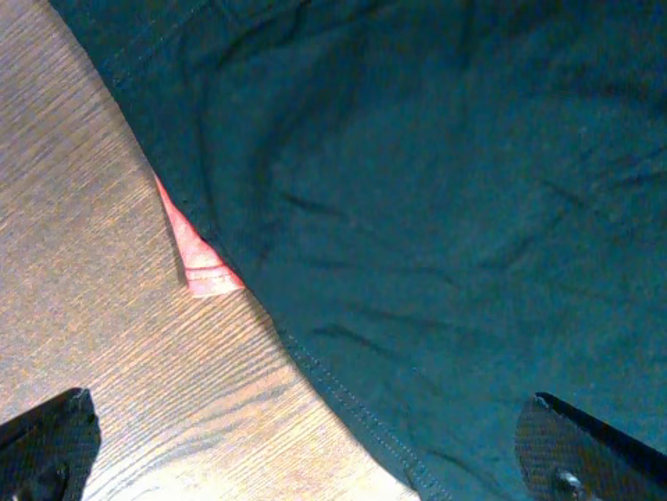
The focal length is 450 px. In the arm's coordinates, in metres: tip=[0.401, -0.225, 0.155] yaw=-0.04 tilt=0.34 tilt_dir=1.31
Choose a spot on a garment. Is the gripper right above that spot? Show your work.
Garment: at (455, 167)
Going straight down, the gripper lands at: (287, 287)
Gap right in the picture ≈ 0.087 m
Gap up in the picture ≈ 0.064 m
Picture right, in the arm's axes = (cos(yaw), sin(yaw)) = (cos(-0.04), sin(-0.04)) = (0.999, -0.040)
Picture up, in the arm's axes = (-sin(yaw), cos(yaw)) = (0.040, 0.999)
Move = gap right * picture right + gap up * picture up = 0.087 * (0.999, -0.040) + 0.064 * (0.040, 0.999) = (0.089, 0.060) m
New position = tip + move = (0.401, -0.225) + (0.089, 0.060) = (0.490, -0.165) m
Length of the move = sqrt(0.089^2 + 0.060^2) = 0.107 m
Lined up (within 0.02 m)? 0.107 >= 0.02, so no
